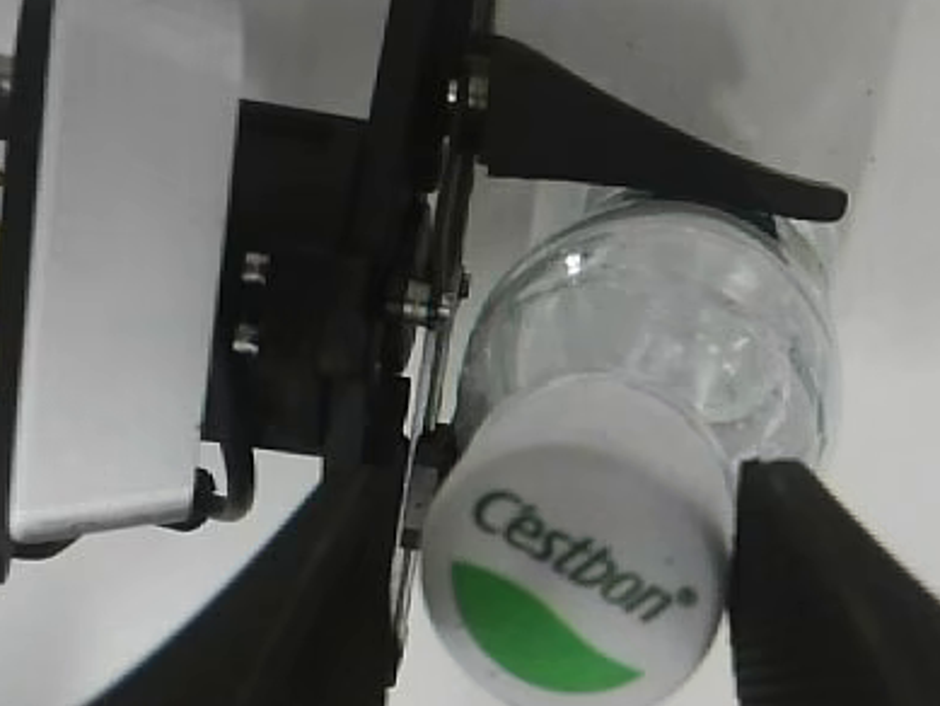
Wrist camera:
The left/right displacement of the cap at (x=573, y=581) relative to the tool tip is 1 mm to the right.
